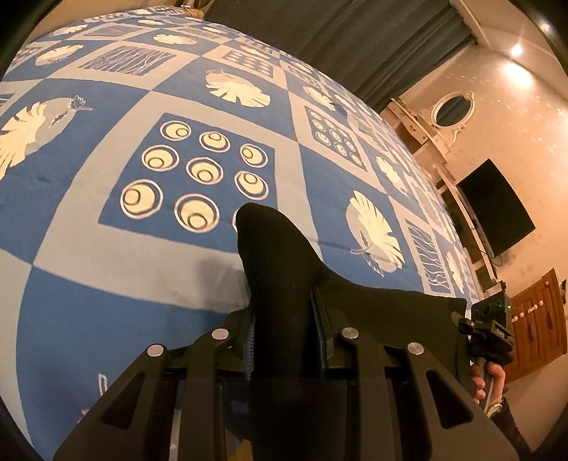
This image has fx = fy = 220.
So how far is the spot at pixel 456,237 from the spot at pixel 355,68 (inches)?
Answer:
97.6 in
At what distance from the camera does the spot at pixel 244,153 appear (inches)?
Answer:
8.4 in
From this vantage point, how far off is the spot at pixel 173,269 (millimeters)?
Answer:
119 mm
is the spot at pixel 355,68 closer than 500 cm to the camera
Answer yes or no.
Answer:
yes
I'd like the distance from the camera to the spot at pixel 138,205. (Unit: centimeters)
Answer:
12.4 cm
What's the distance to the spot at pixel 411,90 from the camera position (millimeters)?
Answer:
2198 mm
